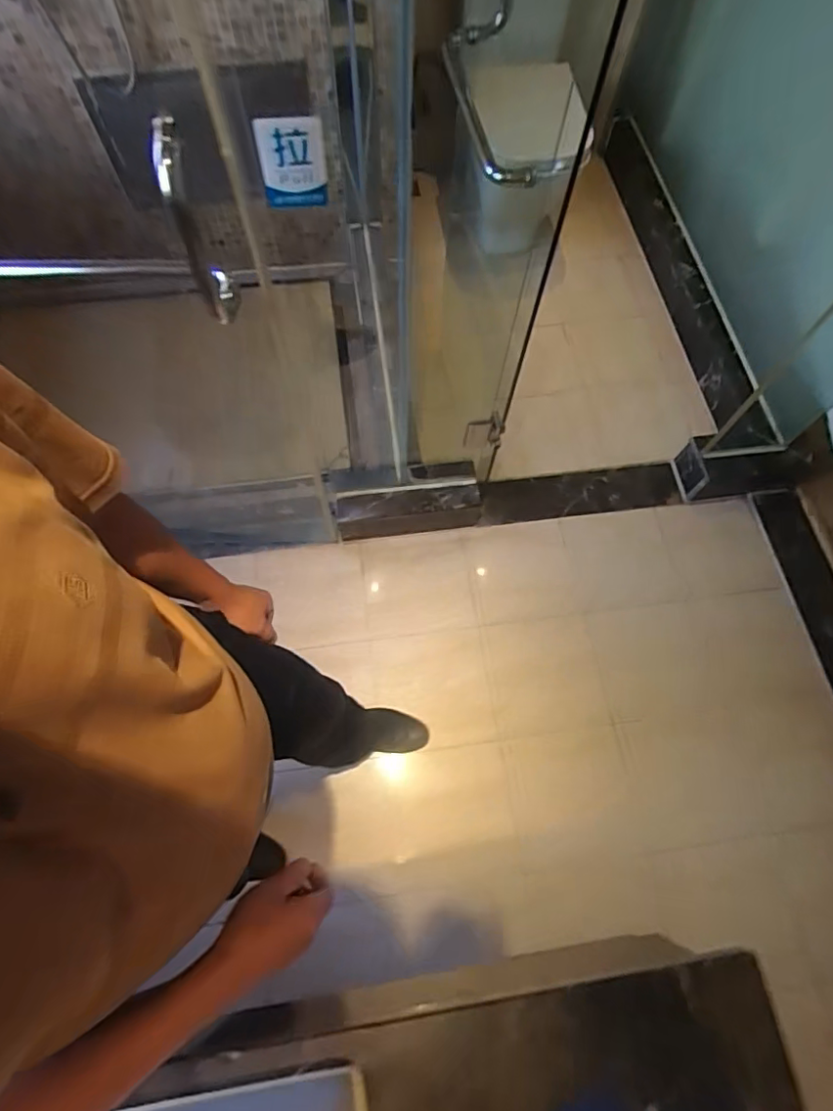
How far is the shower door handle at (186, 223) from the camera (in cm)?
67.8
